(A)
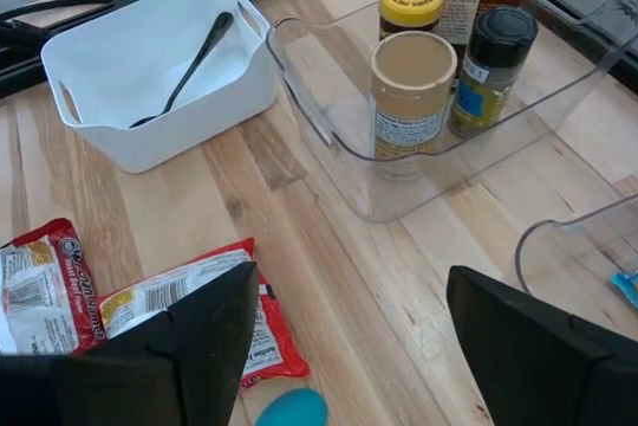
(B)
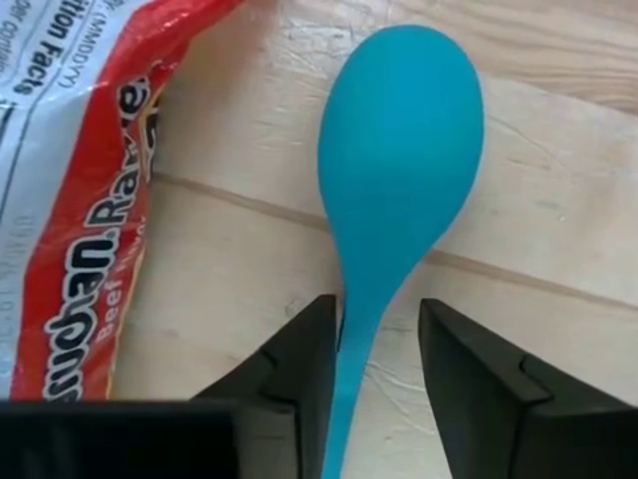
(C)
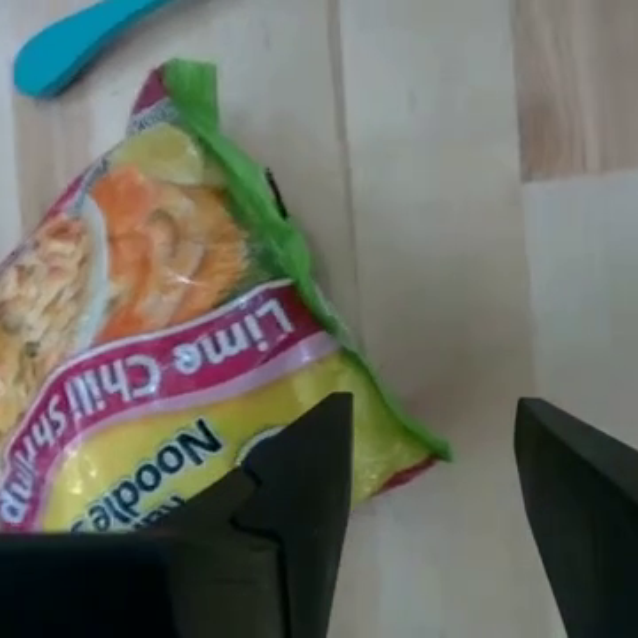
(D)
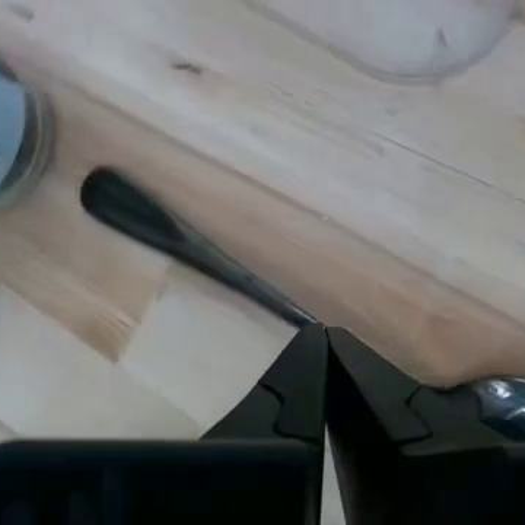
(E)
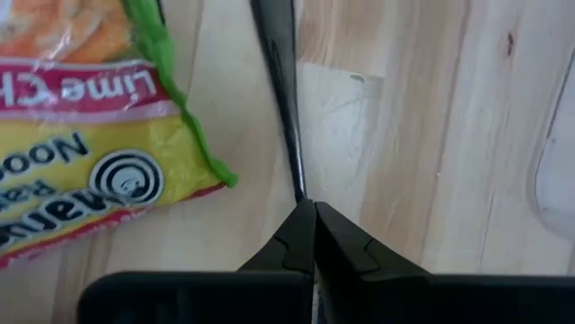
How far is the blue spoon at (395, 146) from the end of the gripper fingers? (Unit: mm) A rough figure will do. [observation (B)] Close to 41 mm.
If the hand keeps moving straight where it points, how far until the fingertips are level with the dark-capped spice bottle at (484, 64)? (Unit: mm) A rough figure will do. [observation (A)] Roughly 217 mm ahead of the tips.
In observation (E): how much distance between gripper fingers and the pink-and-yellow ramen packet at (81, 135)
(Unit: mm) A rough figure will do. Looks like 84 mm.
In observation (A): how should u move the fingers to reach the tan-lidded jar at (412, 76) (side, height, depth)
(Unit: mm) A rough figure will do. Head 57 mm right, 52 mm up and 198 mm forward.
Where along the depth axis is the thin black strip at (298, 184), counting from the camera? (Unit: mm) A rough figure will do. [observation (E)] 136 mm, roughly.
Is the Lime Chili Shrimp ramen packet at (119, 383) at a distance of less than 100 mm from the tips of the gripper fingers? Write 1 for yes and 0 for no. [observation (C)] 1
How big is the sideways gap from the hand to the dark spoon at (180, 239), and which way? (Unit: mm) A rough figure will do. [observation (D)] Looks like 45 mm left.
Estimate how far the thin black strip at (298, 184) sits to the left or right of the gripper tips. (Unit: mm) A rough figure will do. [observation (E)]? Probably 5 mm left.
